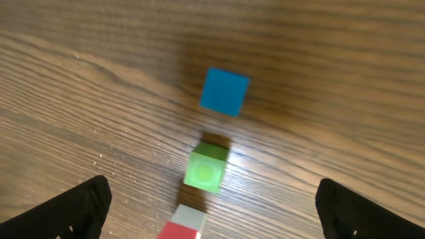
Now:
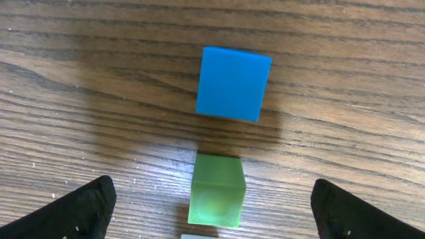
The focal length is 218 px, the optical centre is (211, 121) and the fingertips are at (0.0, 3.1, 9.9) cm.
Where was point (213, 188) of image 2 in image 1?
[204, 159]
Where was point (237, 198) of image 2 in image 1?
[218, 170]
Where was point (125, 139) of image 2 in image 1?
[155, 123]
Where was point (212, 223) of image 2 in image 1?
[200, 186]
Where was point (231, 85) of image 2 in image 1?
[222, 93]
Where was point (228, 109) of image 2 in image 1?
[218, 107]
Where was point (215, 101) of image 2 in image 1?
[211, 101]
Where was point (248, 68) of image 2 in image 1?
[234, 84]
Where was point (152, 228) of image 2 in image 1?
[160, 194]
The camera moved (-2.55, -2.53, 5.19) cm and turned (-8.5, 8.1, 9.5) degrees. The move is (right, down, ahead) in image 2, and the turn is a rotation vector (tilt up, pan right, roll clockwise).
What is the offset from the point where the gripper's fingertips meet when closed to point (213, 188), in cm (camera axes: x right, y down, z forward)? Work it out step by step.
Match in image 1: (204, 159)
Lens distortion: small
With the camera's turn undone = (204, 159) rotated by (8.5, -8.1, -9.5) degrees = (177, 130)
Shift in y = 130 − 188 = -58 px
Pixels from centre = 130 − 121 = 9 px
Depth = (focal length × move down − pixels from centre × move ahead) ÷ shift = (218 × (-2.53) − 9 × 5.19) ÷ (-58) = (-551.54 − 46.71) ÷ (-58) = -598.25 ÷ (-58) = 10.3 cm
Right of the camera = (x − centre x) × depth ÷ focal length = (213 − 211) × 10.3 ÷ 218 = 0.1 cm
Down from the camera = (y − centre y) × depth ÷ focal length = (188 − 121) × 10.3 ÷ 218 = 3.2 cm
From the fingertips = (right, down, depth) − fingertips = (0.1, 3.2, 10.3) − (0.0, 3.1, 9.9) = (0.1, 0.1, 0.4) cm
Is that point where the fingertips would close? yes
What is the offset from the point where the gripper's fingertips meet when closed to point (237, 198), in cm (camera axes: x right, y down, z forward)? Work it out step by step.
Match in image 1: (218, 170)
Lens distortion: small
With the camera's turn undone = (218, 170) rotated by (8.5, -8.1, -9.5) degrees = (193, 138)
Shift in y = 138 − 198 = -60 px
Pixels from centre = 138 − 121 = 17 px
Depth = (focal length × move down − pixels from centre × move ahead) ÷ shift = (218 × (-2.53) − 17 × 5.19) ÷ (-60) = (-551.54 − 88.23) ÷ (-60) = -639.77 ÷ (-60) = 10.7 cm
Right of the camera = (x − centre x) × depth ÷ focal length = (237 − 211) × 10.7 ÷ 218 = 1.3 cm
Down from the camera = (y − centre y) × depth ÷ focal length = (198 − 121) × 10.7 ÷ 218 = 3.8 cm
From the fingertips = (right, down, depth) − fingertips = (1.3, 3.8, 10.7) − (0.0, 3.1, 9.9) = (1.3, 0.7, 0.8) cm
Is that point where the fingertips would close? yes
